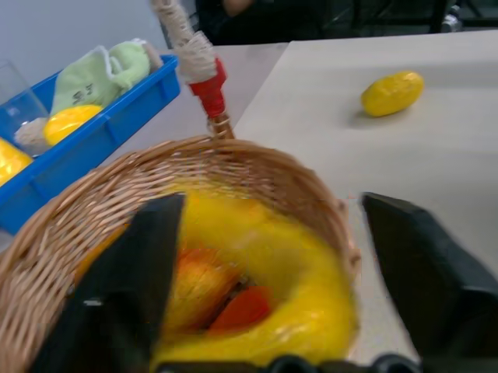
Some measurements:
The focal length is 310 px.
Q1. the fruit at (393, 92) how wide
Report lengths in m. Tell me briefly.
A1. The span of the fruit at (393, 92) from edge to edge is 0.045 m.

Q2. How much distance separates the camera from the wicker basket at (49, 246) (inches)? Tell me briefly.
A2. The wicker basket at (49, 246) is at a depth of 8.1 in.

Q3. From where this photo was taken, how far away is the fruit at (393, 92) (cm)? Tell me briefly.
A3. The fruit at (393, 92) is at a depth of 35.9 cm.

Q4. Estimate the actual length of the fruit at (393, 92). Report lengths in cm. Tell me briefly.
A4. At its longest, the fruit at (393, 92) measures roughly 7.4 cm.

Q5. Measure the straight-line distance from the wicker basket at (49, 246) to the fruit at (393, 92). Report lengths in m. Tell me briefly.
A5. Going straight from the wicker basket at (49, 246) to the fruit at (393, 92) covers 0.372 m.

